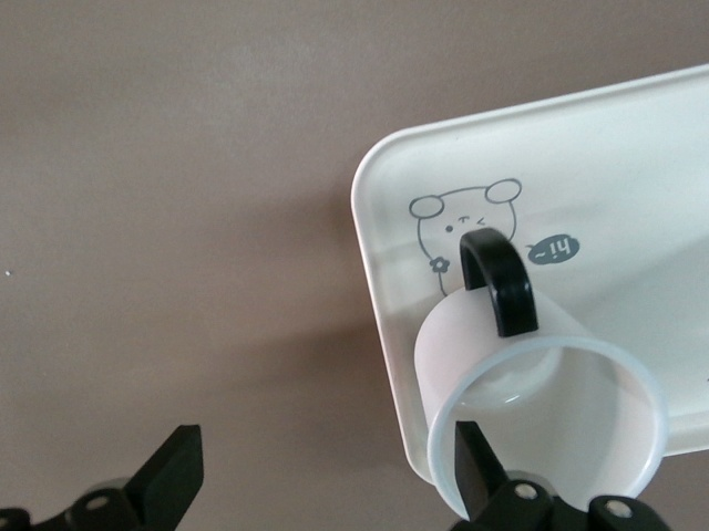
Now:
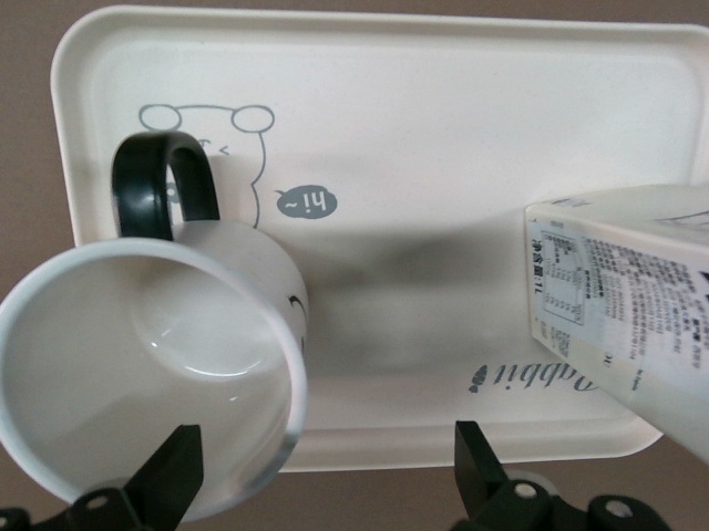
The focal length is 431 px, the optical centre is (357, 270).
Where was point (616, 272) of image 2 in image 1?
out of view
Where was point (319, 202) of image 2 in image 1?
[564, 248]
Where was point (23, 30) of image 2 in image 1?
[316, 164]
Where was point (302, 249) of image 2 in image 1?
[553, 289]
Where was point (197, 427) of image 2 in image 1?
on the gripper
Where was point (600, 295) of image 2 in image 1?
out of view
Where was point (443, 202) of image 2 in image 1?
[673, 225]
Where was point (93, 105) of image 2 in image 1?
[374, 209]
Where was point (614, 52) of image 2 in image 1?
out of view
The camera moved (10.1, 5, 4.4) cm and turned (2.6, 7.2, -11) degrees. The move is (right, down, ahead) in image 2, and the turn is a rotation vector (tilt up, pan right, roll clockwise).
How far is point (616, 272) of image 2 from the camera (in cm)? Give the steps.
Same point in image 1: out of view, so can't triangulate
Depth by eye ≈ 15.7 cm
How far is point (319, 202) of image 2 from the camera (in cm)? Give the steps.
Same point in image 1: (564, 248)
Lens distortion: small
Without the rotation = (564, 248) rotated by (-2.6, -7.2, 11) degrees = (500, 301)
Parallax in x = 500 − 319 = 181 px
Pixels from centre = 500 − 357 = 143 px
Depth = (focal length × move right − pixels from centre × move ahead) ÷ parallax = (431 × 10.1 − 143 × 4.4) ÷ 181 = (4353.1 − 629.2) ÷ 181 = 3723.9 ÷ 181 = 20.6 cm
